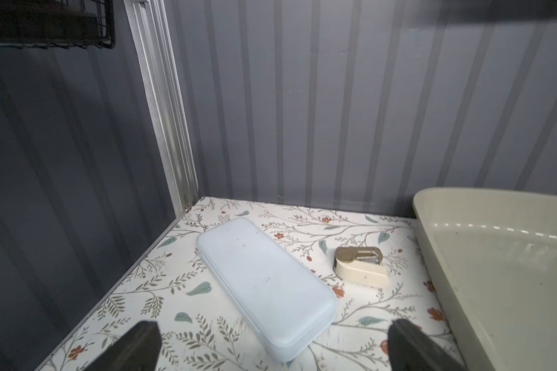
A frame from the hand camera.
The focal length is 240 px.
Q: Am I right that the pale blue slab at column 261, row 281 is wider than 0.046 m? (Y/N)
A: Y
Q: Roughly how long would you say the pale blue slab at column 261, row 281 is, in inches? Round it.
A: 8
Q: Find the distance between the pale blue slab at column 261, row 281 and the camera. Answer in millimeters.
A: 282
